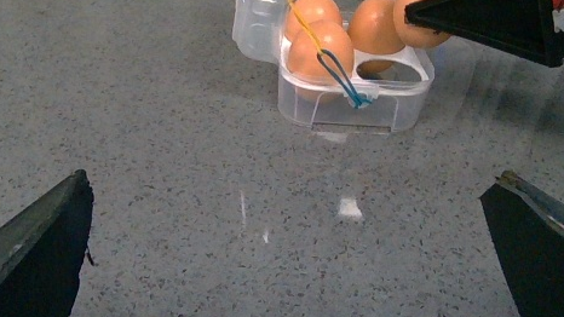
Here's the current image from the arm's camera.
Is the open box at (355, 87) within a radius of 40 centimetres around the gripper fingertips? Yep
